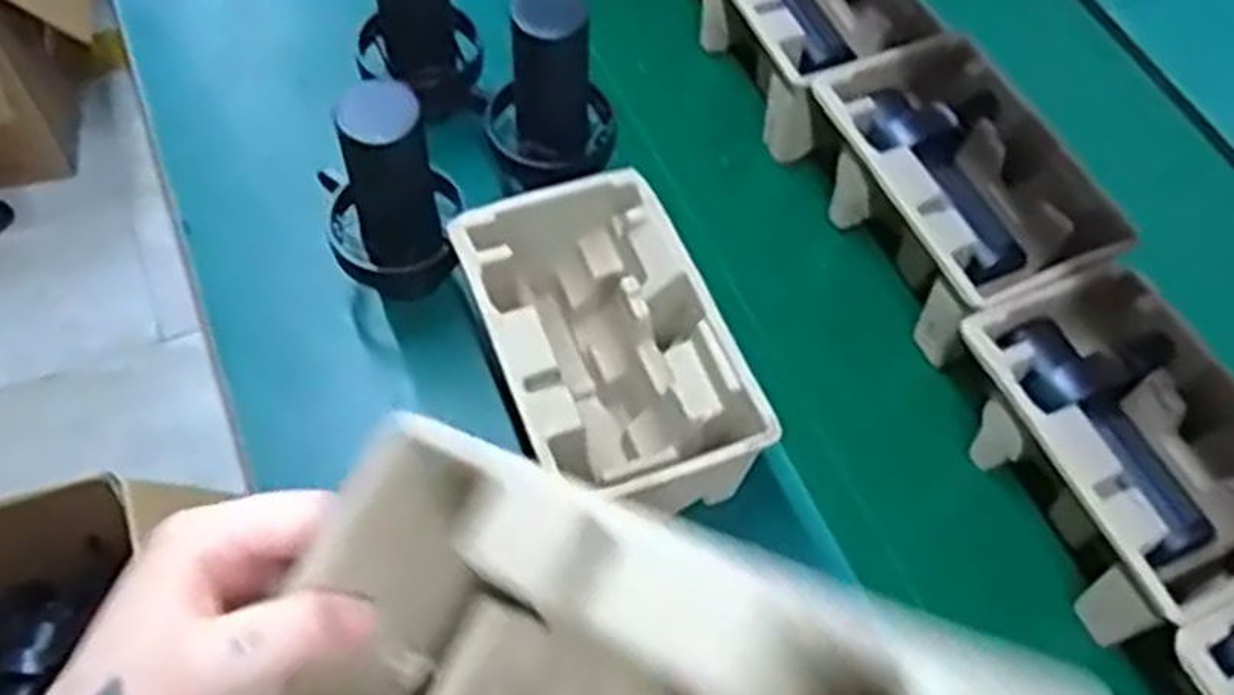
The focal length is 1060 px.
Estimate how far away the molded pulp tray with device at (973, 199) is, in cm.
79.8
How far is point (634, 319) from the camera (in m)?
0.649
